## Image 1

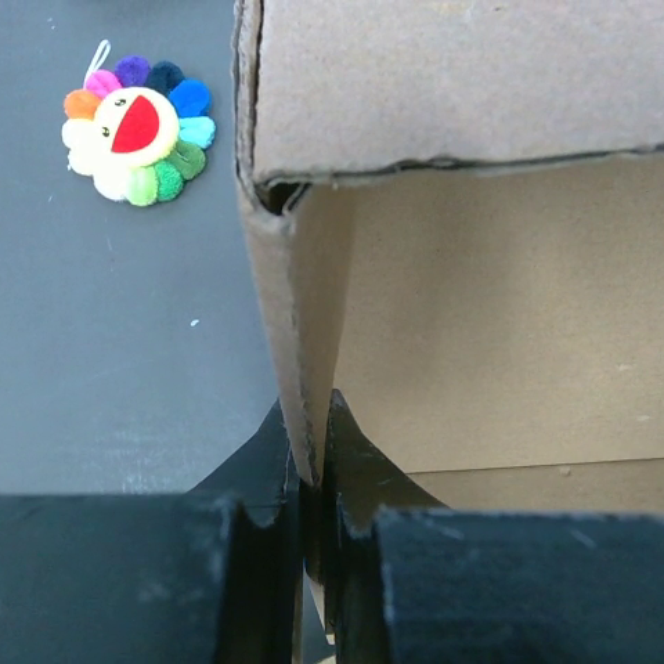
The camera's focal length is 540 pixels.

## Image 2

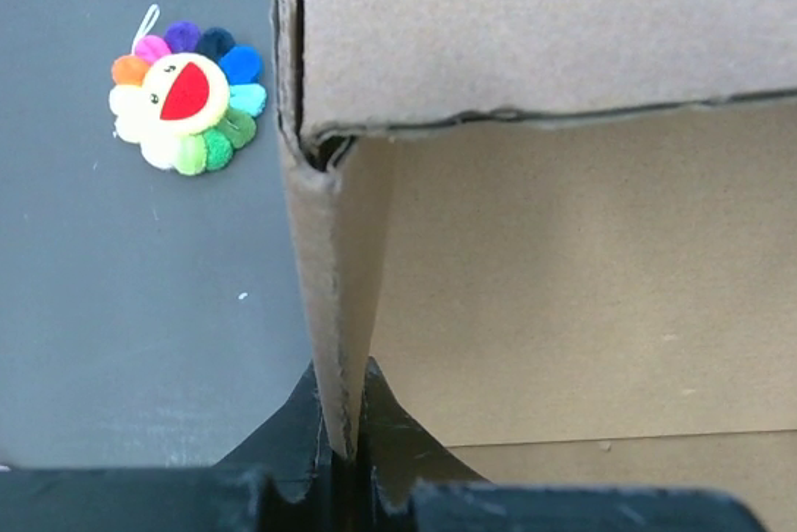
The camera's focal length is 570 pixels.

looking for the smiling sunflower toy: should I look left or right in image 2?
left
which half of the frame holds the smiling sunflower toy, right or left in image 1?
left
